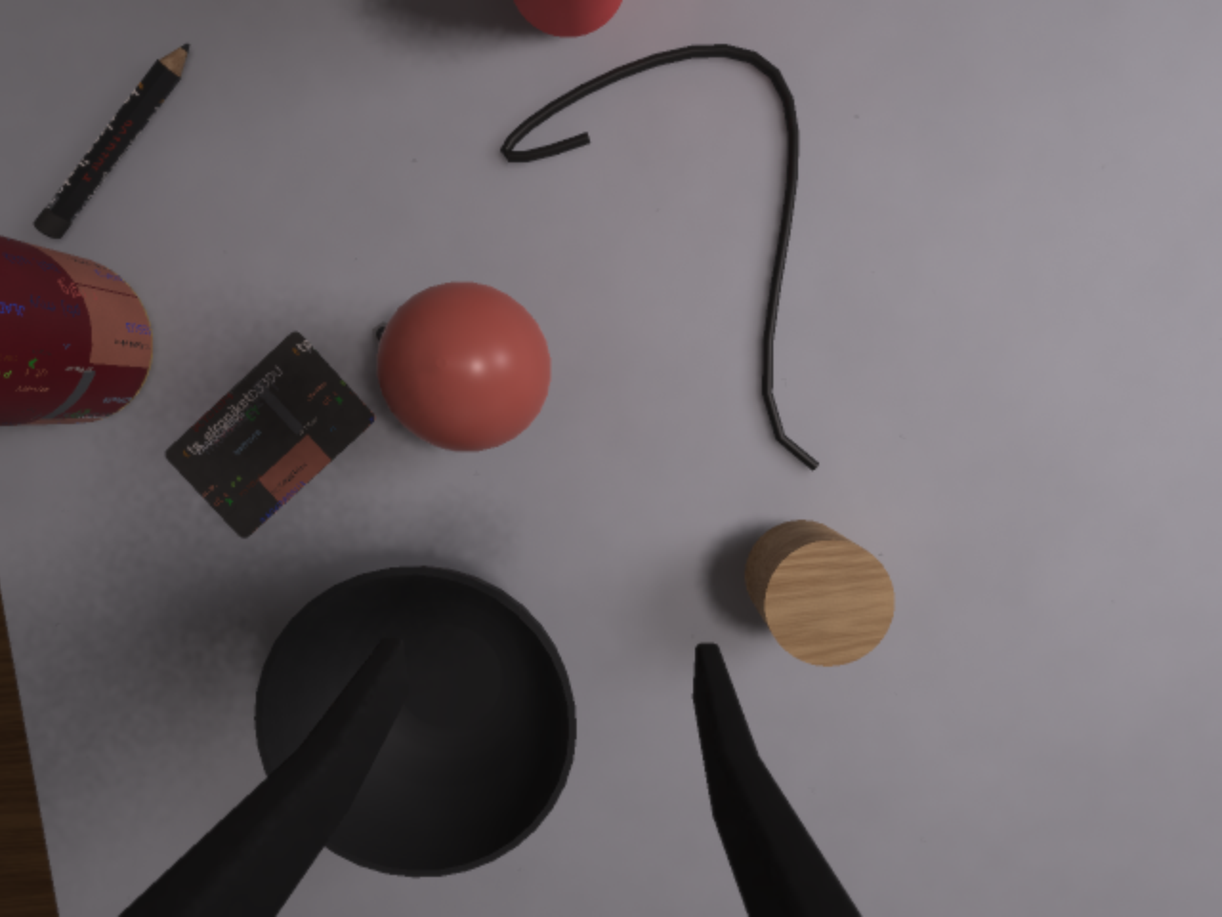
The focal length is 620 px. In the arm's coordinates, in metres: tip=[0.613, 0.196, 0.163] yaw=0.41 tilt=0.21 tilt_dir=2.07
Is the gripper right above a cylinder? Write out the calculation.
Cylinder: at (820, 593)
Where the gripper would land: (596, 518)
Offset right in the picture ≈ 0.091 m
Offset up in the picture ≈ -0.020 m
Picture right, in the arm's axes = (cos(yaw), sin(yaw)) = (cos(0.41), sin(0.41)) = (0.917, 0.399)
Picture up, in the arm's axes = (-sin(yaw), cos(yaw)) = (-0.399, 0.917)
Move = offset right · picture right + offset up · picture up = 0.091 · (0.917, 0.399) + (-0.020) · (-0.399, 0.917) = (0.091, 0.018) m
Target = tip + move = (0.613, 0.196) + (0.091, 0.018) = (0.704, 0.214) m
Distance to move = √(0.091² + 0.018²) = 0.093 m
Lined up (within 0.02 m)? 0.093 ≥ 0.02, so no
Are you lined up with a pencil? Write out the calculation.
Pencil: at (111, 144)
Where the gripper would land: (596, 518)
Offset right in the picture ≈ -0.210 m
Offset up in the picture ≈ 0.159 m
Picture right, in the arm's axes = (cos(yaw), sin(yaw)) = (cos(0.41), sin(0.41)) = (0.917, 0.399)
Picture up, in the arm's axes = (-sin(yaw), cos(yaw)) = (-0.399, 0.917)
Move = offset right · picture right + offset up · picture up = -0.210 · (0.917, 0.399) + 0.159 · (-0.399, 0.917) = (-0.256, 0.062) m
Target = tip + move = (0.613, 0.196) + (-0.256, 0.062) = (0.357, 0.258) m
Distance to move = √((-0.256)² + 0.062²) = 0.263 m
Lined up (within 0.02 m)? 0.263 ≥ 0.02, so no
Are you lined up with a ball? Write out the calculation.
Ball: at (464, 367)
Where the gripper would land: (596, 518)
Offset right in the picture ≈ -0.043 m
Offset up in the picture ≈ 0.064 m
Picture right, in the arm's axes = (cos(yaw), sin(yaw)) = (cos(0.41), sin(0.41)) = (0.917, 0.399)
Picture up, in the arm's axes = (-sin(yaw), cos(yaw)) = (-0.399, 0.917)
Move = offset right · picture right + offset up · picture up = -0.043 · (0.917, 0.399) + 0.064 · (-0.399, 0.917) = (-0.065, 0.042) m
Target = tip + move = (0.613, 0.196) + (-0.065, 0.042) = (0.548, 0.238) m
Distance to move = √((-0.065)² + 0.042²) = 0.077 m
Lined up (within 0.02 m)? 0.077 ≥ 0.02, so no
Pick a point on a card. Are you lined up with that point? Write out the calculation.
Card: at (270, 434)
Where the gripper would land: (596, 518)
Offset right in the picture ≈ -0.151 m
Offset up in the picture ≈ 0.035 m
Picture right, in the arm's axes = (cos(yaw), sin(yaw)) = (cos(0.41), sin(0.41)) = (0.917, 0.399)
Picture up, in the arm's axes = (-sin(yaw), cos(yaw)) = (-0.399, 0.917)
Move = offset right · picture right + offset up · picture up = -0.151 · (0.917, 0.399) + 0.035 · (-0.399, 0.917) = (-0.152, -0.028) m
Target = tip + move = (0.613, 0.196) + (-0.152, -0.028) = (0.461, 0.168) m
Distance to move = √((-0.152)² + (-0.028)²) = 0.155 m
Lined up (within 0.02 m)? 0.155 ≥ 0.02, so no
